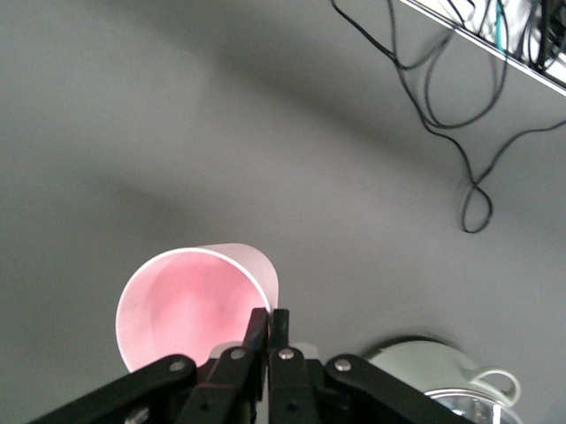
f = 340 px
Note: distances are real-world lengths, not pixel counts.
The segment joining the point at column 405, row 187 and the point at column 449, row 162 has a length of 77 mm.
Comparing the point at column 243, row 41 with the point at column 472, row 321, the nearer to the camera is the point at column 243, row 41.
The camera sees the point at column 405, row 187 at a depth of 526 mm.
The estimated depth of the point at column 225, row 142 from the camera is 504 mm.
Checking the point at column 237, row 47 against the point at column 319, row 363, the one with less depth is the point at column 319, row 363.
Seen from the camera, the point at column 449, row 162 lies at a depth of 521 mm.
